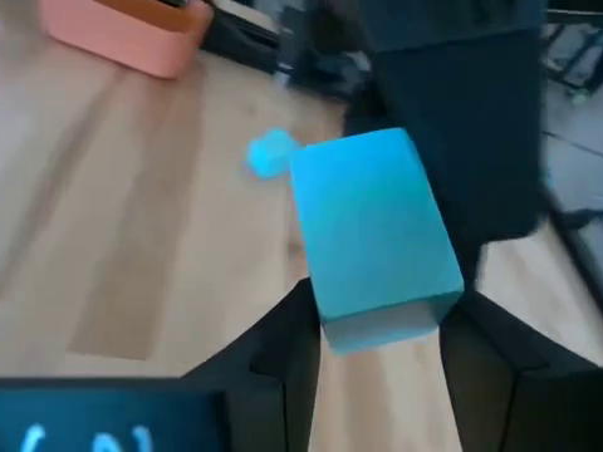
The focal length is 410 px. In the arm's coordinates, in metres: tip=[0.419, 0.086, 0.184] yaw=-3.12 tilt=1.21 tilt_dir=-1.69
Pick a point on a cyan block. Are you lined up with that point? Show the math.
Cyan block: at (386, 278)
Spot straight below the gripper: (370, 297)
Gap right in the image ≈ -0.009 m (measured parallel to the ground, though from here the point appears right of the landing spot)
Gap up in the image ≈ -0.015 m (measured parallel to the ground, though from here the point appears above the landing spot)
Image right, in the arm's axes = (cos(yaw), sin(yaw)) = (cos(-3.12), sin(-3.12)) = (-1.000, -0.022)
Image up, in the arm's axes = (-sin(yaw), cos(yaw)) = (0.022, -1.000)
Move = gap right × image right + gap up × image up = -0.009 × (-1.000, -0.022) + (-0.015) × (0.022, -1.000) = (0.009, 0.015) m
New position = tip + move = (0.419, 0.086) + (0.009, 0.015) = (0.428, 0.101) m
Distance to move = √(0.009² + 0.015²) = 0.017 m
Lined up (within 0.02 m)? 0.017 < 0.02, so yes
